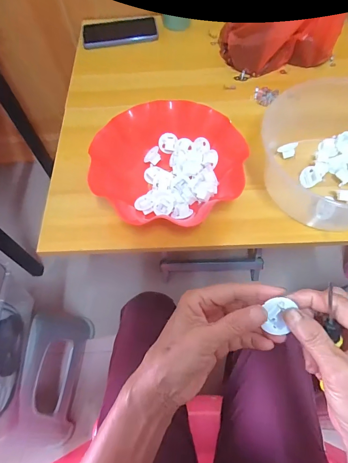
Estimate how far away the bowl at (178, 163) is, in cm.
49.0
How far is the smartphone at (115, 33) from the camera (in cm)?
69.7
